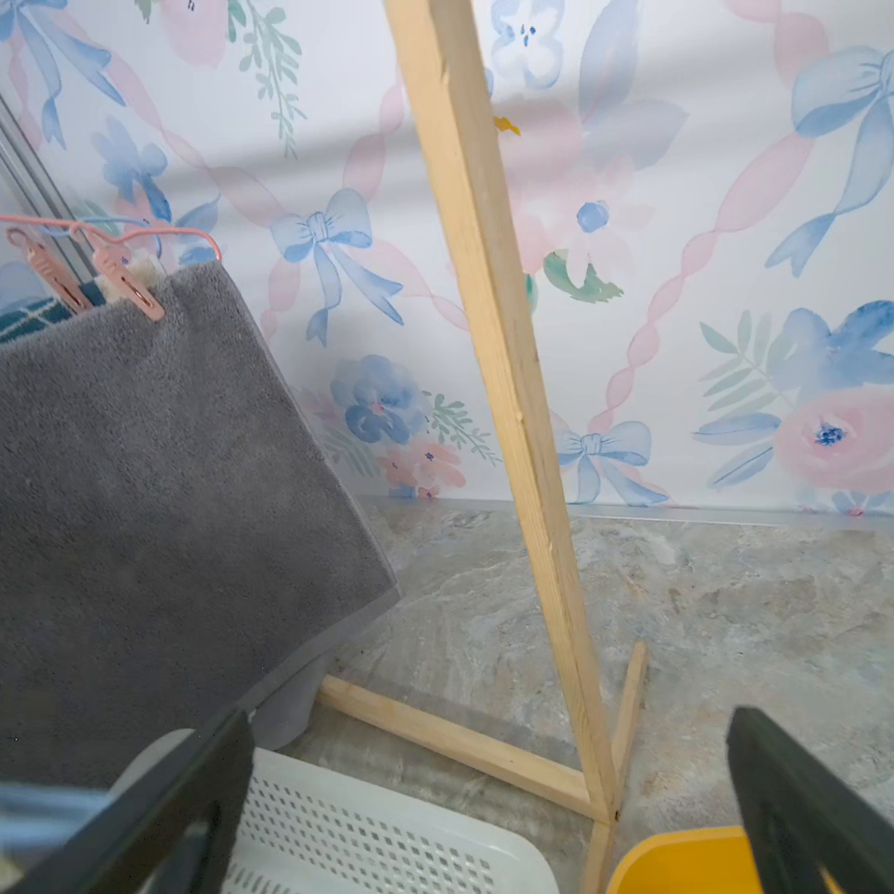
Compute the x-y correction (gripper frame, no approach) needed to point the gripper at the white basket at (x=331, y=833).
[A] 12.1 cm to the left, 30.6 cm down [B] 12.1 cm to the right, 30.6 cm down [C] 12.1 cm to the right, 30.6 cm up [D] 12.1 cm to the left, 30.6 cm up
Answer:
[A]
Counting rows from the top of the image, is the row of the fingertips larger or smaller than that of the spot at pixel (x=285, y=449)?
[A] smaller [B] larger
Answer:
[B]
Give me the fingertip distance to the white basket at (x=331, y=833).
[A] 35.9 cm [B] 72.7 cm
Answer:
[A]
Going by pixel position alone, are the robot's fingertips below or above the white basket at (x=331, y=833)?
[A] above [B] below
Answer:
[A]
